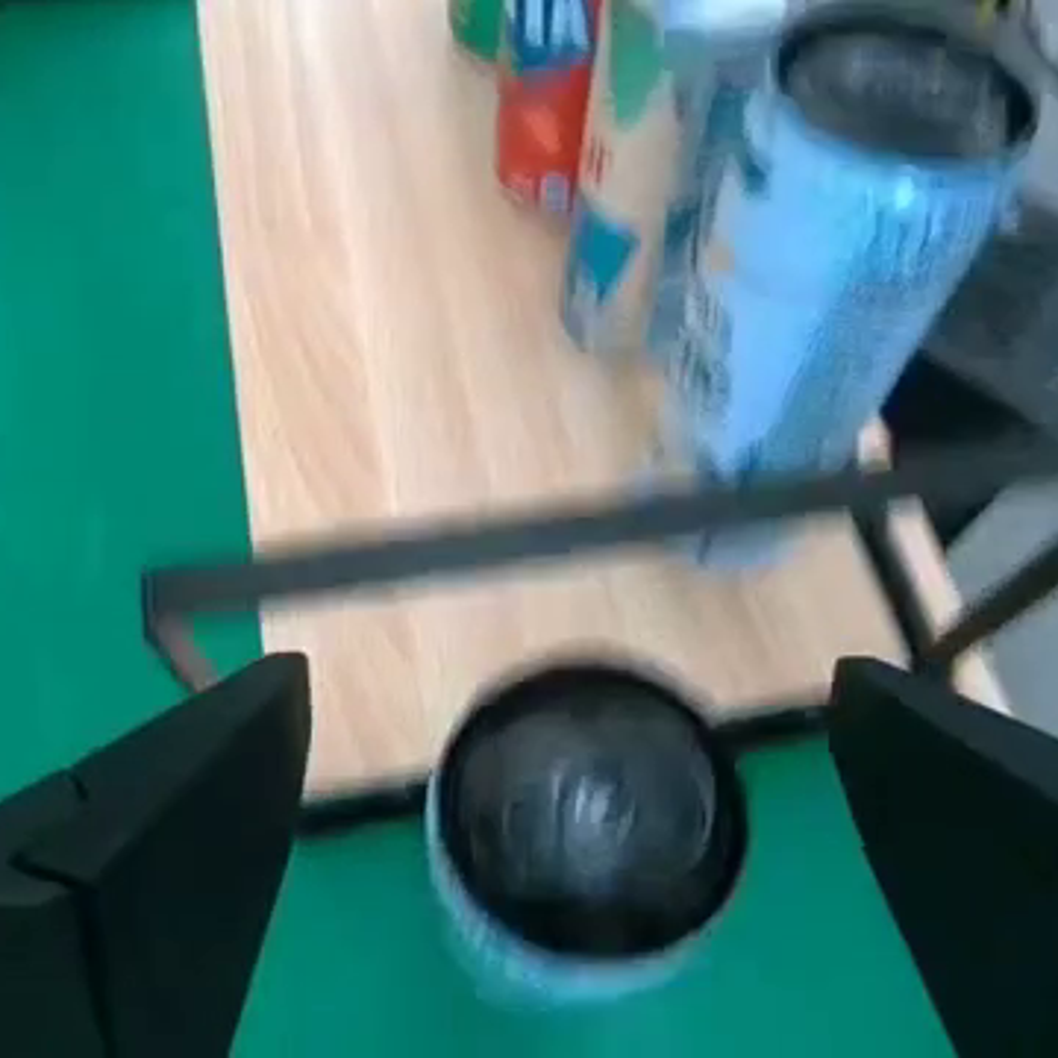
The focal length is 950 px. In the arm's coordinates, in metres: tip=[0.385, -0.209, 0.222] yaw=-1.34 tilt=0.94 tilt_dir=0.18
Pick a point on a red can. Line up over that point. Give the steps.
Red can: at (551, 57)
Where the gripper would land: (529, 836)
Offset right in the picture ≈ 0.016 m
Offset up in the picture ≈ 0.260 m
Picture right, in the arm's axes = (cos(yaw), sin(yaw)) = (cos(-1.34), sin(-1.34)) = (0.229, -0.973)
Picture up, in the arm's axes = (-sin(yaw), cos(yaw)) = (0.973, 0.229)
Move = offset right * picture right + offset up * picture up = 0.016 * (0.229, -0.973) + 0.260 * (0.973, 0.229) = (0.257, 0.044) m
Target = tip + move = (0.385, -0.209) + (0.257, 0.044) = (0.642, -0.165) m
Distance to move = sqrt(0.257^2 + 0.044^2) = 0.261 m
Lined up already (within 0.02 m)? 0.261 >= 0.02, so no
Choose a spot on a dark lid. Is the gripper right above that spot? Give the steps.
Dark lid: at (589, 794)
Where the gripper would land: (529, 836)
Offset right in the picture ≈ 0.011 m
Offset up in the picture ≈ 0.007 m
Picture right, in the arm's axes = (cos(yaw), sin(yaw)) = (cos(-1.34), sin(-1.34)) = (0.229, -0.973)
Picture up, in the arm's axes = (-sin(yaw), cos(yaw)) = (0.973, 0.229)
Move = offset right * picture right + offset up * picture up = 0.011 * (0.229, -0.973) + 0.007 * (0.973, 0.229) = (0.009, -0.009) m
Target = tip + move = (0.385, -0.209) + (0.009, -0.009) = (0.394, -0.218) m
Distance to move = sqrt(0.009^2 + (-0.009)^2) = 0.013 m
Lined up (within 0.02 m)? 0.013 < 0.02, so yes
